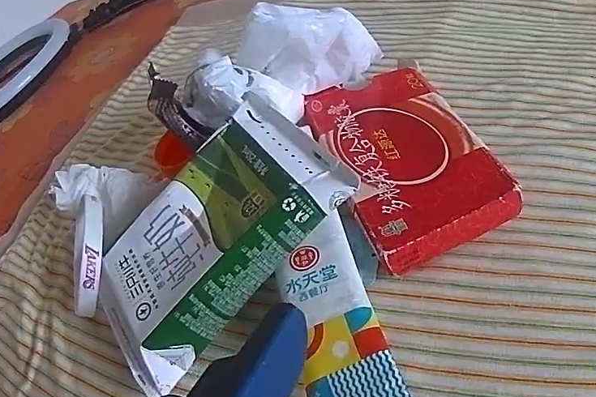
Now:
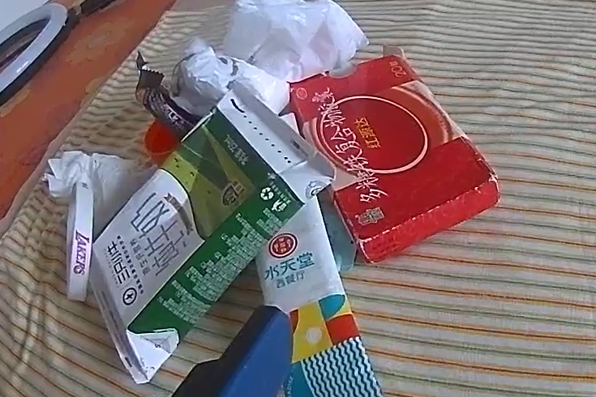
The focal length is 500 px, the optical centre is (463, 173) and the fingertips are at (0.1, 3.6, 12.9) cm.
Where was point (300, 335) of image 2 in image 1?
[326, 349]
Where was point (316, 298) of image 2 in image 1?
[342, 311]
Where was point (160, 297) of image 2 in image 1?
[177, 312]
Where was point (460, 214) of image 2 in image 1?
[484, 224]
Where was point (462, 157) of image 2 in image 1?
[484, 168]
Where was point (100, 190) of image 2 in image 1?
[109, 204]
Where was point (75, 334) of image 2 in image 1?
[83, 351]
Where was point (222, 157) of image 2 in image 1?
[240, 168]
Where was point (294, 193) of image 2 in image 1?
[317, 203]
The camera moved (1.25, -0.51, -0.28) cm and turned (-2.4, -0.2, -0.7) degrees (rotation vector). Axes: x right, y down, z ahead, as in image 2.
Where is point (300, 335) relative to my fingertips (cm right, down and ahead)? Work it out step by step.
Match in image 1: (326, 349)
Lens distortion: too large to triangulate
Depth ≈ 19.3 cm
Right of the camera ≈ -6.8 cm
Down from the camera ≈ 6.7 cm
From the fingertips = (right, down, depth) − fingertips = (-6.8, 6.7, 19.3) − (0.1, 3.6, 12.9) = (-6.9, 3.1, 6.4) cm
Would closing now pinch that exact spot? no
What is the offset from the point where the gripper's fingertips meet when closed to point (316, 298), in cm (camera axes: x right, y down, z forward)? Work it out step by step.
Match in image 1: (342, 311)
Lens distortion: small
Corrected for the turn = (342, 311) rotated by (2.4, 0.2, 0.7) degrees = (344, 287)
Parallax in x = 344 − 316 = 28 px
Pixels from centre = 344 − 463 = -119 px
Depth = (focal length × move right − pixels from centre × move ahead) ÷ parallax = (500 × 1.25 − (-119) × (-0.28)) ÷ 28 = (625 − 33.32) ÷ 28 = 591.68 ÷ 28 = 21.1 cm
Right of the camera ≈ -6.5 cm
Down from the camera ≈ 5.6 cm
From the fingertips = (right, down, depth) − fingertips = (-6.5, 5.6, 21.1) − (0.1, 3.6, 12.9) = (-6.6, 2.0, 8.2) cm
Would closing now pinch that exact spot? no
